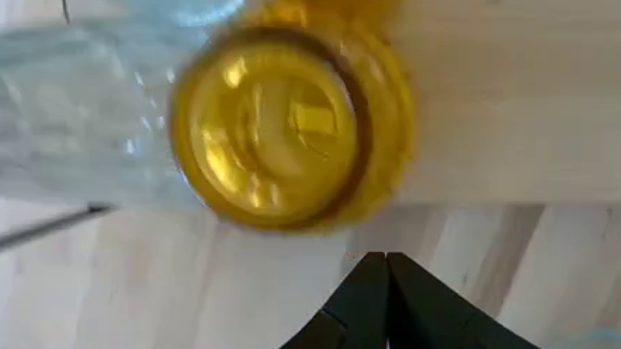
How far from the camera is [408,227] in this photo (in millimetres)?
232

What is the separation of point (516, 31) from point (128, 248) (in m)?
0.225

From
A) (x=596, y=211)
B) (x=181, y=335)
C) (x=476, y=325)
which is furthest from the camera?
(x=181, y=335)

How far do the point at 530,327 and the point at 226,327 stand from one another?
0.167 meters

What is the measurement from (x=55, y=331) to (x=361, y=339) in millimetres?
278

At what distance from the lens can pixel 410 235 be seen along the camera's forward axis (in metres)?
0.233

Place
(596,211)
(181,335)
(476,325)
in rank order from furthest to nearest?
(181,335) → (596,211) → (476,325)

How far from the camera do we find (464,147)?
0.591 feet

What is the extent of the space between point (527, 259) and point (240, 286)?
0.505ft

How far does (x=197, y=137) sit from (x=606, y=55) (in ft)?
0.500

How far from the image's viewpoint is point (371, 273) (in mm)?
90

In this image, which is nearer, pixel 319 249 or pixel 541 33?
pixel 541 33

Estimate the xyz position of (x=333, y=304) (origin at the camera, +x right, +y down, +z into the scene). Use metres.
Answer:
(0.004, 0.022, 0.076)

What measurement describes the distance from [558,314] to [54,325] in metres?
0.288

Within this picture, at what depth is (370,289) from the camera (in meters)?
0.081

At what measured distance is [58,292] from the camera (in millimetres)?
275

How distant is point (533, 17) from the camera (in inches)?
6.64

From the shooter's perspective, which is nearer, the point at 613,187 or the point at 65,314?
the point at 613,187

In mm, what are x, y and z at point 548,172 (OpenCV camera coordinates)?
(96, -1, 175)

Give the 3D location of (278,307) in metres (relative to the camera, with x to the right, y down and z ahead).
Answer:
(-0.017, 0.074, 0.252)

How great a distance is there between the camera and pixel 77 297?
273 mm

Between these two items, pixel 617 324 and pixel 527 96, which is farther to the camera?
pixel 617 324

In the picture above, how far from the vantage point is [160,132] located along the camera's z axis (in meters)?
0.205
